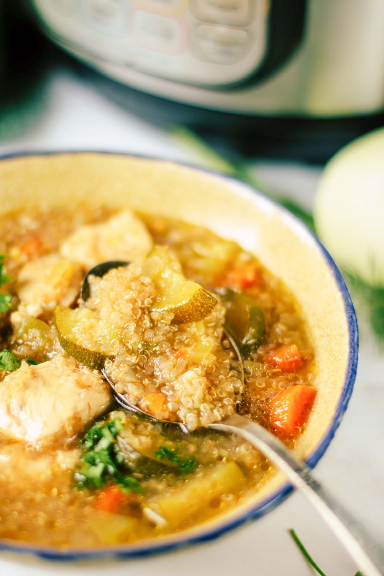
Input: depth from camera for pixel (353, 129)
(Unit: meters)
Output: Around 0.408 meters.
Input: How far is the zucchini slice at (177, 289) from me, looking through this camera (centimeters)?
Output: 31.3 centimeters or so.
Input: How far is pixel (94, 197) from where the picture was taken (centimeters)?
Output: The camera is 38.9 centimeters from pixel (94, 197).
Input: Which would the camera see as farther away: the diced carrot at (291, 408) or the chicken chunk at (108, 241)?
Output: Looks like the chicken chunk.
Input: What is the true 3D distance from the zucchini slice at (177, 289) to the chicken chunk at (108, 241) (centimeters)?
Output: Estimated: 6.3 centimeters.
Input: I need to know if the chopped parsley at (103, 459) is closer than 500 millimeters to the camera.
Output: Yes
